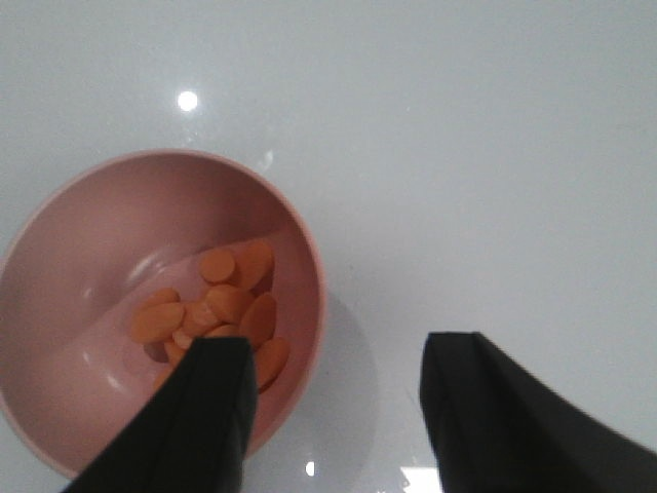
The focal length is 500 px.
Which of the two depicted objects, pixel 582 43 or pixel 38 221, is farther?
pixel 582 43

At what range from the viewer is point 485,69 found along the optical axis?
297mm

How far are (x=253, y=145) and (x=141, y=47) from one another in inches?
3.77

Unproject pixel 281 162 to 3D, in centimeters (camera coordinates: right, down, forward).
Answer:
(-2.9, -4.1, 28.5)

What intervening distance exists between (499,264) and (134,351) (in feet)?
0.634

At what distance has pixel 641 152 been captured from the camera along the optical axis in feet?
0.924

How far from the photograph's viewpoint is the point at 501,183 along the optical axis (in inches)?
10.98

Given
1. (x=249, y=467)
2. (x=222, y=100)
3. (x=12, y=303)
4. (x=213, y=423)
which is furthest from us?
(x=222, y=100)

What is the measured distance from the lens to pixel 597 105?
0.950 feet

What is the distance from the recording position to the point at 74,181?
0.745 ft

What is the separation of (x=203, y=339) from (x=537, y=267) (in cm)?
20.7

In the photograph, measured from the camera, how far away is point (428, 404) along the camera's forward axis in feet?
0.374

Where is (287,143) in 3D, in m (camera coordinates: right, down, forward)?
(-0.026, -0.053, 0.287)

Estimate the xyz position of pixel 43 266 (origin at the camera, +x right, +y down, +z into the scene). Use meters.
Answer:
(-0.131, 0.014, 0.230)

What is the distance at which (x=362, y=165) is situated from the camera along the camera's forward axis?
11.14 inches

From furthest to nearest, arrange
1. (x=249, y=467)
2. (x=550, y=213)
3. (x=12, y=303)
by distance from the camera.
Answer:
(x=550, y=213) → (x=249, y=467) → (x=12, y=303)

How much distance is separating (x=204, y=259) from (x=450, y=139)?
15.1cm

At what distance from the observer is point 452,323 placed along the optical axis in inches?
10.28

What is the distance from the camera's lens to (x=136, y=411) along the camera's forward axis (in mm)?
242

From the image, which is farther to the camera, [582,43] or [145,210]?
[582,43]

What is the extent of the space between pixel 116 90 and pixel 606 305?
29.7 cm

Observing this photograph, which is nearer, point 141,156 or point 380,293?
point 141,156

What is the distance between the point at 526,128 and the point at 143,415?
0.858 ft
